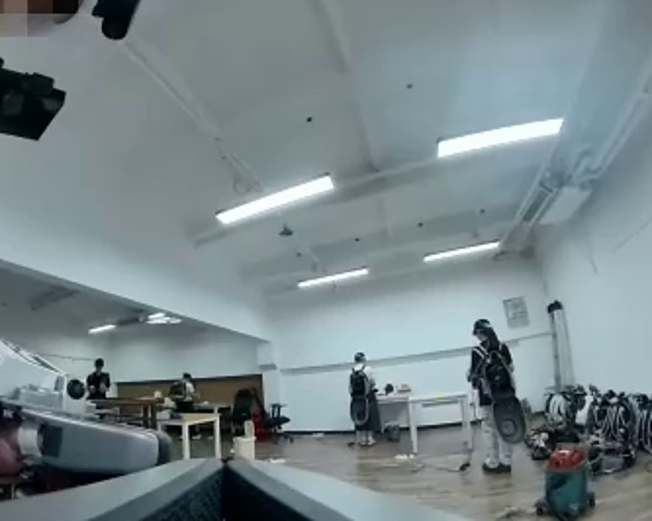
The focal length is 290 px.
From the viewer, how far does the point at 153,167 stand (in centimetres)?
308.6

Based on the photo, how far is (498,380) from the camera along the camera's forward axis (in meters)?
2.70

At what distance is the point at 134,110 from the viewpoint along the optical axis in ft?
7.92

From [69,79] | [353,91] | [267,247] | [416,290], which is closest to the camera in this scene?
[69,79]

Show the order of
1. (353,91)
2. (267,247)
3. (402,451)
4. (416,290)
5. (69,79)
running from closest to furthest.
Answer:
(69,79) → (353,91) → (402,451) → (267,247) → (416,290)

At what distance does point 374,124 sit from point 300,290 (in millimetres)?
3987

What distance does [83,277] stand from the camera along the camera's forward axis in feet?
7.70

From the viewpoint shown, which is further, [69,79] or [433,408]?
[433,408]

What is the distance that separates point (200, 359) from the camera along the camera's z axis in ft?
17.78

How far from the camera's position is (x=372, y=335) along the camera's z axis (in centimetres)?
592.7

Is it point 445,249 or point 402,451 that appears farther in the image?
point 445,249

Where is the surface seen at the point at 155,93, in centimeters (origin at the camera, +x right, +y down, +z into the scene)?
(-144.6, -164.4, 234.1)

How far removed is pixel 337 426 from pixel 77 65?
674.7 cm

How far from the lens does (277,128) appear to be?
316.0 centimetres

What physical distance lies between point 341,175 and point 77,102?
10.259 ft

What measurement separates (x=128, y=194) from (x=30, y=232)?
58.26 inches

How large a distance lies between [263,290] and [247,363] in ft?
5.32

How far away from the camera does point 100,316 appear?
16.726ft

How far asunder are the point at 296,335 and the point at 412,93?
15.818 feet

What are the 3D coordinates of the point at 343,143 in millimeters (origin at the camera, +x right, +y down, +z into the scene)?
(239, -1348, 3527)

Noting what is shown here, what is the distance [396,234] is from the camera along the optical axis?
535.0 cm

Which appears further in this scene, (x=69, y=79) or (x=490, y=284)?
(x=490, y=284)

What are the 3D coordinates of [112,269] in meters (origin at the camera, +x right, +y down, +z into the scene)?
(-2.365, 0.016, 2.765)
